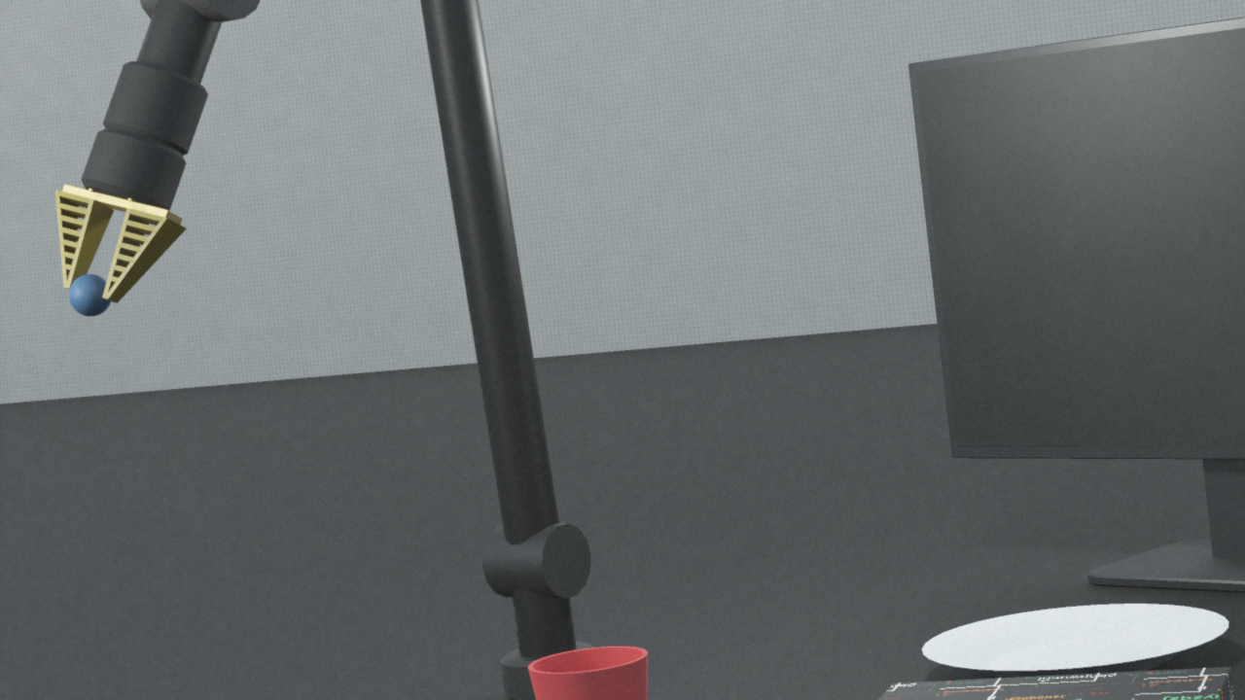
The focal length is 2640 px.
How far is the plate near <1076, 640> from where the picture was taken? It's roughly 208 cm from the lens.
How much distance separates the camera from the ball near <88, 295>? The ball near <88, 295> sits about 178 cm away.
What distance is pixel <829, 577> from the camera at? I'd say 253 cm.
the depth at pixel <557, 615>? 212 cm from the camera.
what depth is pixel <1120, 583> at Somewhere near 230 cm.
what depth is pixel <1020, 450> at Depth: 246 cm.
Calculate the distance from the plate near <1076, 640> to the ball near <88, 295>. Roughly 82 cm in a straight line.
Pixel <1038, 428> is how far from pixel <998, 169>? About 24 cm.
